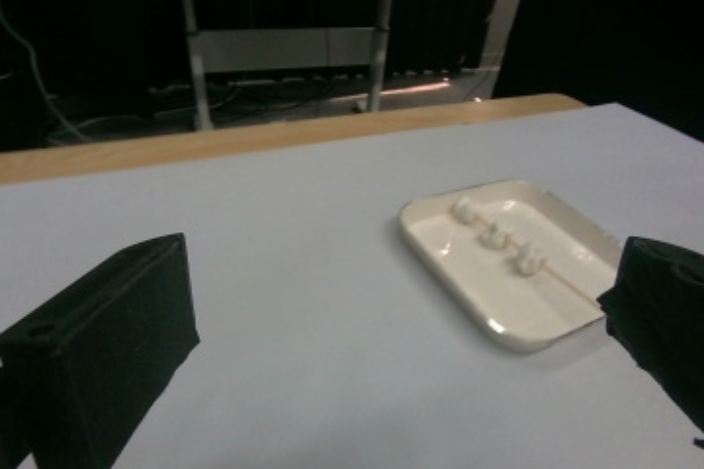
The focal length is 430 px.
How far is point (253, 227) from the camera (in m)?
0.322
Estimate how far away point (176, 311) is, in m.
0.080
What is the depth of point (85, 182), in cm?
34.5
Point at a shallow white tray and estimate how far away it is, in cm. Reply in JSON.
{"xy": [534, 307], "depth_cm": 28.2}
